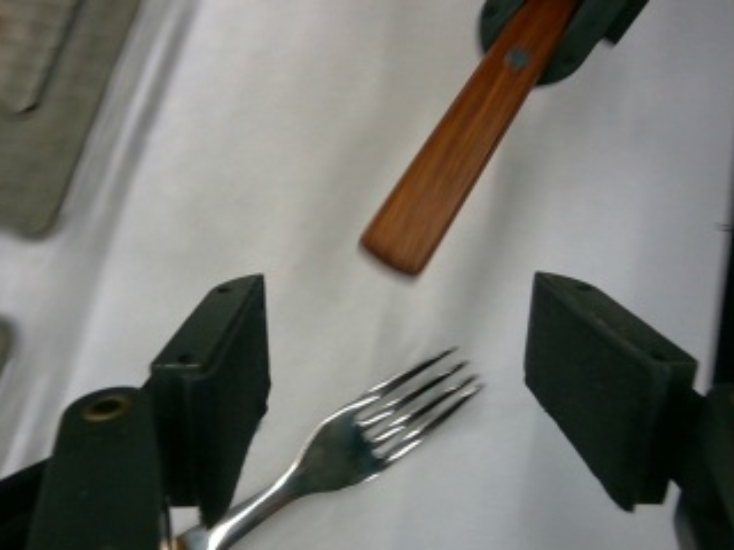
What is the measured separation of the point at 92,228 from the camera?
0.621ft

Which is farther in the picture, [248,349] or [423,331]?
[423,331]

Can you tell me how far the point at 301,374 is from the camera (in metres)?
0.172

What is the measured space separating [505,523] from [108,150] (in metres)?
0.199

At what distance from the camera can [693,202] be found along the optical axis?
178 millimetres

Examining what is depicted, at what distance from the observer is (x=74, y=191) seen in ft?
0.633

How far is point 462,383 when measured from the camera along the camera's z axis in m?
0.168

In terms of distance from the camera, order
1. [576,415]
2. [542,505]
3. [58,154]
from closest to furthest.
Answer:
[576,415], [542,505], [58,154]

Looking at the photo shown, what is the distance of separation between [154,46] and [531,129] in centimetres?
15.7

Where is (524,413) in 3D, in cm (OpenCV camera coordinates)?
(5.2, 4.6, 16.5)

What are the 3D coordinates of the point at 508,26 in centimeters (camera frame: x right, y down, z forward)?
(3.6, -6.3, 12.5)

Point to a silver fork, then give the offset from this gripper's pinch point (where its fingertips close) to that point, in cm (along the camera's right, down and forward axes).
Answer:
(379, 427), offset (-0.4, 4.3, 5.1)

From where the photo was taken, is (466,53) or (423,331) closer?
(423,331)

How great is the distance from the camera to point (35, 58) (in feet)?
0.534

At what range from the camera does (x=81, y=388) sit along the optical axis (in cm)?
17.5

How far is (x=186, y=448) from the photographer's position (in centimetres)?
7.1

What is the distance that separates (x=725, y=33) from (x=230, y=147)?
19.7 centimetres

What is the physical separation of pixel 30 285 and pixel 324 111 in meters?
0.130
